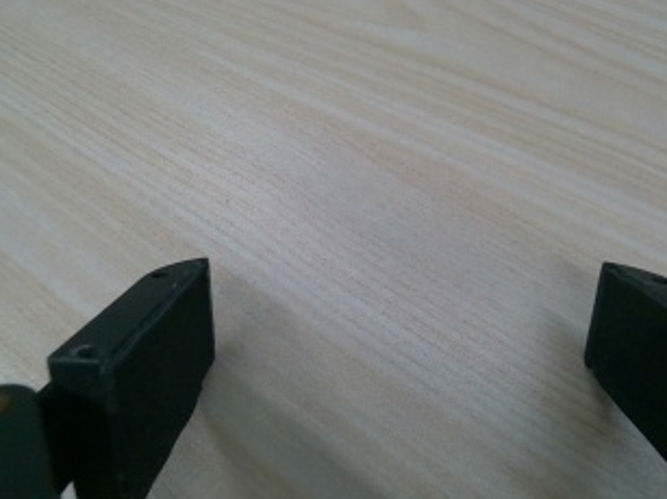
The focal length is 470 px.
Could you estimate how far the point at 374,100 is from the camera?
14.0cm

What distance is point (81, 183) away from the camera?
129mm

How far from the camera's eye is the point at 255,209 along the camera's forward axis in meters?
0.12

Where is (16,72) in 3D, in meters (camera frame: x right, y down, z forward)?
(-0.099, -0.055, 0.150)

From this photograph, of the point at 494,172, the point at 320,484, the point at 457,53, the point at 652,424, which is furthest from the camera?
the point at 457,53

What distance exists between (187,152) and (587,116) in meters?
0.12

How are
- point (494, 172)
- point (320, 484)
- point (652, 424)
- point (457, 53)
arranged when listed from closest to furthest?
point (652, 424) → point (320, 484) → point (494, 172) → point (457, 53)

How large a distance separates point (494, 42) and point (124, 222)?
12.4 centimetres

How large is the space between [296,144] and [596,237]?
82 mm

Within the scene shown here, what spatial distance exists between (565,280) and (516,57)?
0.256 feet

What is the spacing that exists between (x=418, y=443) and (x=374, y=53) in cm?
11.6

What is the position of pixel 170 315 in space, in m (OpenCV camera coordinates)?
(-0.024, 0.010, 0.070)

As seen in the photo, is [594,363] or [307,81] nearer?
[594,363]

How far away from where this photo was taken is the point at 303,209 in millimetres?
122

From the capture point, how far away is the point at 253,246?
0.386 ft

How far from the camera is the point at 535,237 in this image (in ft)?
0.38

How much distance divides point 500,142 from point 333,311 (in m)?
0.07

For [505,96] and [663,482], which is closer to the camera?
[663,482]

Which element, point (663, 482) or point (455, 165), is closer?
point (663, 482)

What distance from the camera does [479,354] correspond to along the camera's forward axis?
0.10 meters

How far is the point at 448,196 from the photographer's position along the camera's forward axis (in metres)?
0.12

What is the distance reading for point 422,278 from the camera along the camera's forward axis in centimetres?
11.2

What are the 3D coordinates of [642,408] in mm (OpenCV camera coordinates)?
(49, 26, 73)
